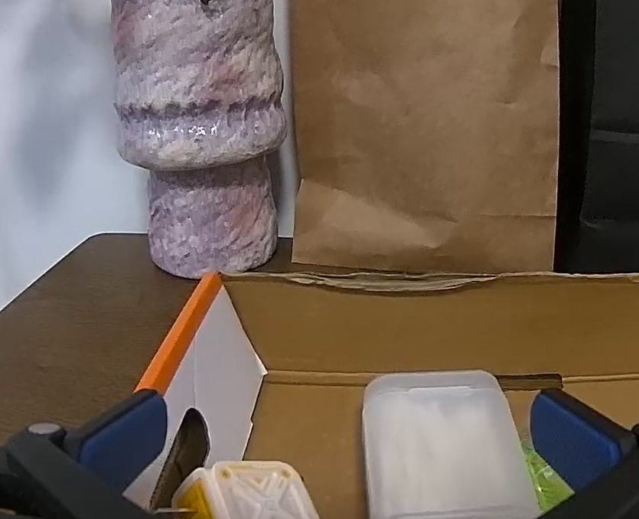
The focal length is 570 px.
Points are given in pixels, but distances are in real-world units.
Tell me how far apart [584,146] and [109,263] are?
1.309ft

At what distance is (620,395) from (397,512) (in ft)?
0.58

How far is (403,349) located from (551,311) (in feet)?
0.27

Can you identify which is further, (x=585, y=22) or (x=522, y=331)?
(x=585, y=22)

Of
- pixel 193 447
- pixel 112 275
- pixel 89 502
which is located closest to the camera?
pixel 89 502

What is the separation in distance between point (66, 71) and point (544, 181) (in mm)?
463

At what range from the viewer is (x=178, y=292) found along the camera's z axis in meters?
0.43

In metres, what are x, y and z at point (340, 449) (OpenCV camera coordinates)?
(0.010, 0.094, 0.271)

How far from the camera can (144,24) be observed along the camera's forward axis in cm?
35.5

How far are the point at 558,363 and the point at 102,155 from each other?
466mm

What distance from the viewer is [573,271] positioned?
38.7 centimetres

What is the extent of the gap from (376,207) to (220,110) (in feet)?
0.47

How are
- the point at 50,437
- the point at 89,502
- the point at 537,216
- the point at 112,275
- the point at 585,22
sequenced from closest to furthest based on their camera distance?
the point at 89,502, the point at 50,437, the point at 585,22, the point at 537,216, the point at 112,275

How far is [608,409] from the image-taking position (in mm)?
280

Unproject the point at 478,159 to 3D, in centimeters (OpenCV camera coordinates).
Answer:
(11.6, -7.3, 40.4)

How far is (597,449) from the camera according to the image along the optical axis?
100mm

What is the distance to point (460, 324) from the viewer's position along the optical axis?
0.30 meters

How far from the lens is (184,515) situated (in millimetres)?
187

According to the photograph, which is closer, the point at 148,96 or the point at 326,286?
the point at 326,286

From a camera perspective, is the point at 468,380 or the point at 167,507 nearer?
the point at 167,507

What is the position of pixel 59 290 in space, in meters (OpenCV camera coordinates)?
(-0.218, 0.026, 0.443)

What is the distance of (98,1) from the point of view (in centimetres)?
48.4

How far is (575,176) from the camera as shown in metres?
0.38
